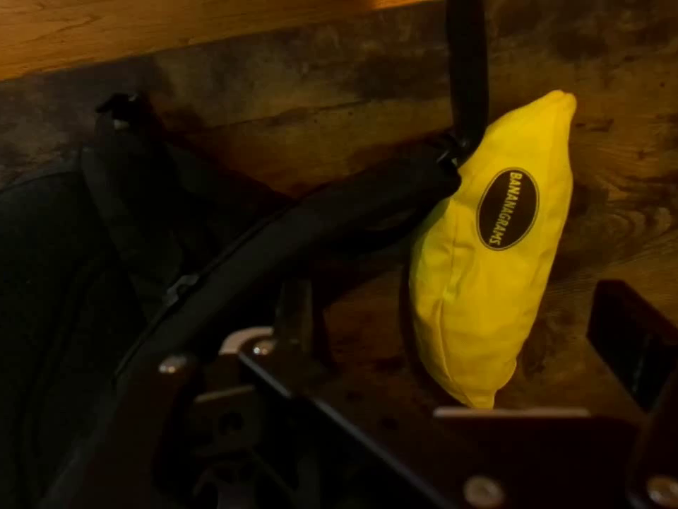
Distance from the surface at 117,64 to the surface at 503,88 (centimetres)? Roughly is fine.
24cm
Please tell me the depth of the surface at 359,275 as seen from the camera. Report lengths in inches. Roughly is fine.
14in
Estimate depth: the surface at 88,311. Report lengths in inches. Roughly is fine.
12in
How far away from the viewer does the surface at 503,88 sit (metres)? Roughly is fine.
0.31m
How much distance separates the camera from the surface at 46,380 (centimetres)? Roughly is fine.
29cm
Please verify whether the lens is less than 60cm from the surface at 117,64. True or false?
true
